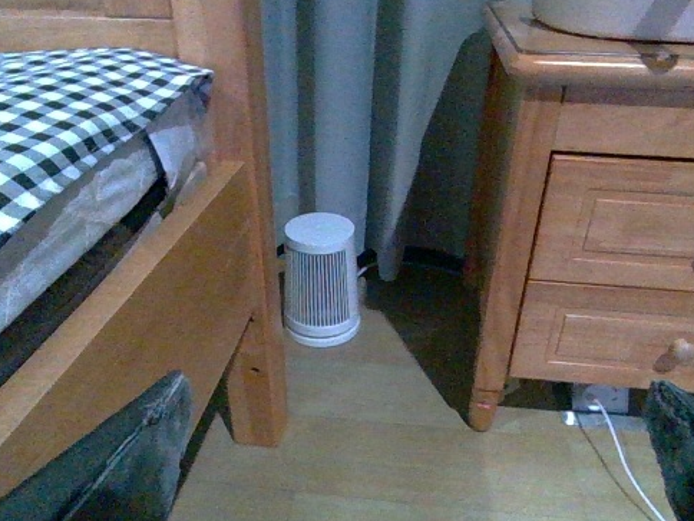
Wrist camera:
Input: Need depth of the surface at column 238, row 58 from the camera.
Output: 18.9 inches
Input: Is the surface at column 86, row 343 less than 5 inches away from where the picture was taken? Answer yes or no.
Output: No
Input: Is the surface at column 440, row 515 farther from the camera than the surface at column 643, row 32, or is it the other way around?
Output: The surface at column 440, row 515
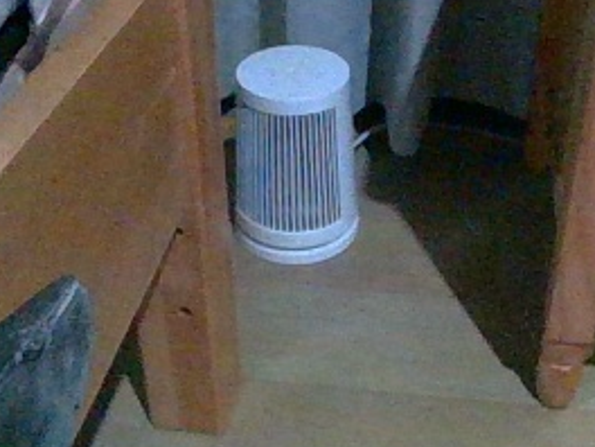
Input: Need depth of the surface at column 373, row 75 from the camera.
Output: 39.0 inches
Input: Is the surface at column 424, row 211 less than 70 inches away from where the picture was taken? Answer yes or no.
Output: Yes
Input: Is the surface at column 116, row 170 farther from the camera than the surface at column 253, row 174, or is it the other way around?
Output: The surface at column 253, row 174
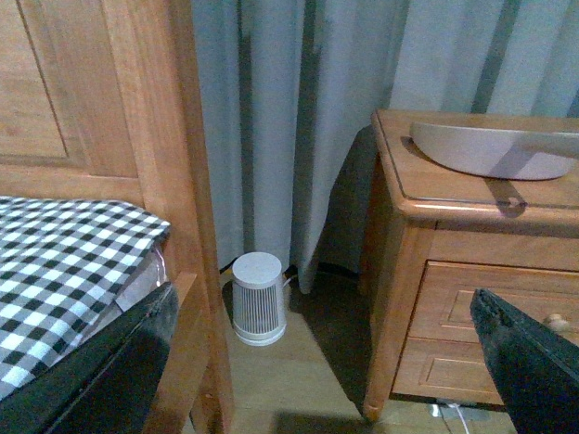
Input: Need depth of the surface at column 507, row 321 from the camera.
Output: 3.4 inches
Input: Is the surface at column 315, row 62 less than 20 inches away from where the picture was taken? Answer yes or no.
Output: No
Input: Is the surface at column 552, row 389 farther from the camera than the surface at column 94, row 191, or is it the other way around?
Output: The surface at column 94, row 191
